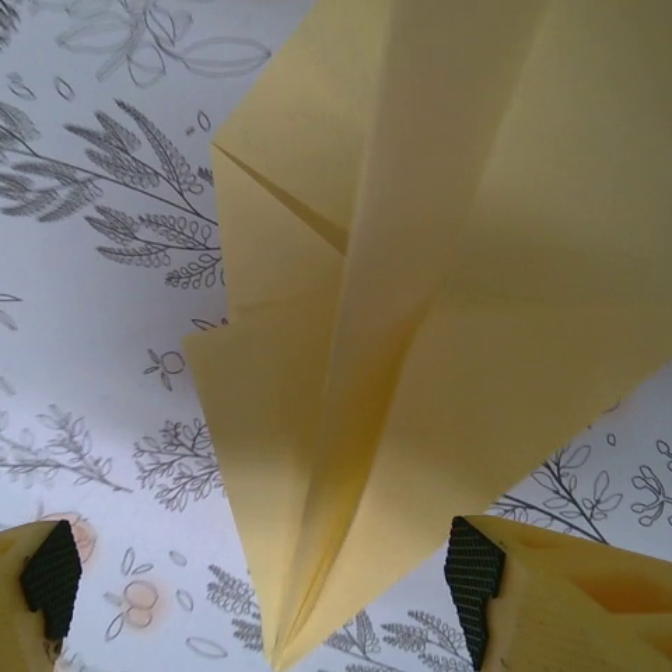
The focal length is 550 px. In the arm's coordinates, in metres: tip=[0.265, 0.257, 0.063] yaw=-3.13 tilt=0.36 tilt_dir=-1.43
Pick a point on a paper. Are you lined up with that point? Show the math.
Paper: at (464, 266)
Where the gripper would land: (270, 465)
Error right in the image ≈ 0.048 m
Error up in the image ≈ 0.047 m
Image right, in the arm's axes = (cos(yaw), sin(yaw)) = (cos(-3.13), sin(-3.13)) = (-1.000, -0.012)
Image up, in the arm's axes = (-sin(yaw), cos(yaw)) = (0.012, -1.000)
Move = error right × image right + error up × image up = 0.048 × (-1.000, -0.012) + 0.047 × (0.012, -1.000) = (-0.047, -0.048) m
New position = tip + move = (0.265, 0.257) + (-0.047, -0.048) = (0.218, 0.209) m
Length of the move = √((-0.047)² + (-0.048)²) = 0.067 m
Lined up (within 0.02 m)? 0.067 ≥ 0.02, so no
